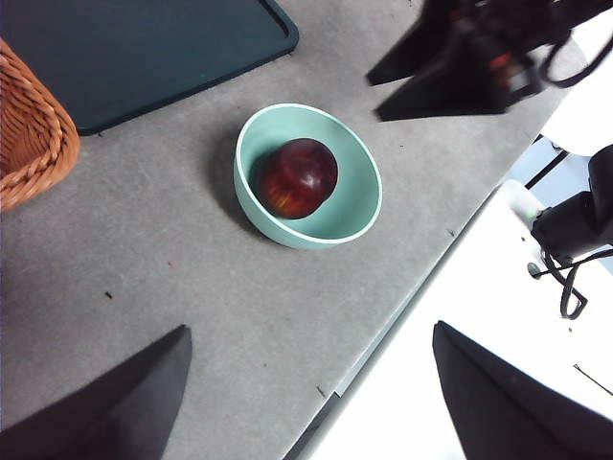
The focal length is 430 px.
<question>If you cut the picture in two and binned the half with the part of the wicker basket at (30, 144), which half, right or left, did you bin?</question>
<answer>Left.</answer>
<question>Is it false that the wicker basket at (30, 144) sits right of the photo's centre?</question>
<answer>Yes.</answer>
